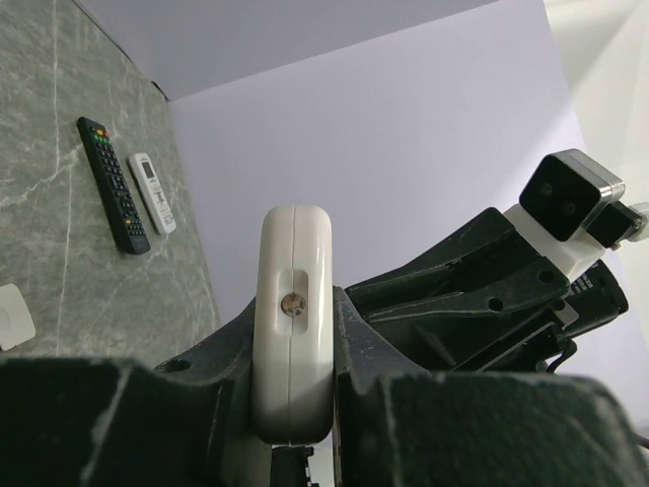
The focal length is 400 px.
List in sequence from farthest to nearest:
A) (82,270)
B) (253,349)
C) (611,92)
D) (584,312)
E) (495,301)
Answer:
(611,92), (82,270), (584,312), (495,301), (253,349)

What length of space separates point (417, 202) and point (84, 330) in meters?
0.663

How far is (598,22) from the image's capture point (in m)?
0.947

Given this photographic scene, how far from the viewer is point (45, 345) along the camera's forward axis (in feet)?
1.145

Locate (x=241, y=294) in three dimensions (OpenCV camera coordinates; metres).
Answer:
(-0.174, 0.104, 0.853)

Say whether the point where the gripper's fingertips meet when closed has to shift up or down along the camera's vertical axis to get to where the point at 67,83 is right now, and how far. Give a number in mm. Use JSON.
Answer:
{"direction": "up", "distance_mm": 228}

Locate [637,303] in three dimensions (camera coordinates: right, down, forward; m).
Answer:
(0.691, 0.127, 0.863)

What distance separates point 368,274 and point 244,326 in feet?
2.477

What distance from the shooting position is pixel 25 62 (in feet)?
1.435

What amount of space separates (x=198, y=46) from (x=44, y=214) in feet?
1.743

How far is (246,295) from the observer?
2.796ft

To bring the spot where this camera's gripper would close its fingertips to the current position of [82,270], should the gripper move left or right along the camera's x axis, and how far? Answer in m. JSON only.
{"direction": "left", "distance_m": 0.257}

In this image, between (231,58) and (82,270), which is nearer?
(82,270)

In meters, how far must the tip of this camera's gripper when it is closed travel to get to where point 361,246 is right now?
0.710

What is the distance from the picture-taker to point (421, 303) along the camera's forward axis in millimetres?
197

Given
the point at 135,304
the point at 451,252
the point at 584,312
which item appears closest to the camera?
the point at 451,252

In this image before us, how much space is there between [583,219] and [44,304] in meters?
0.434

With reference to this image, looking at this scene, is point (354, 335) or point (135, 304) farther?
point (135, 304)

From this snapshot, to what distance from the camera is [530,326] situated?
22.0cm

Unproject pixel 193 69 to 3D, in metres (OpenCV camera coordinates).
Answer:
(-0.277, -0.376, 0.839)

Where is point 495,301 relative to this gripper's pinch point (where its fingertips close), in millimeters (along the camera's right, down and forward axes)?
(96, 11, 58)

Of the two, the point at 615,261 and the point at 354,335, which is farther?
the point at 615,261

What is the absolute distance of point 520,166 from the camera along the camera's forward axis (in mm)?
861

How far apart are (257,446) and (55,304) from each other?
400 millimetres

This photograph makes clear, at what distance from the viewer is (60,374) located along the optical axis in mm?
33

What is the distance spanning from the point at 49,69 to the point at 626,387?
117.7cm

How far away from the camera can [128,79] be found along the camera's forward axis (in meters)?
0.701
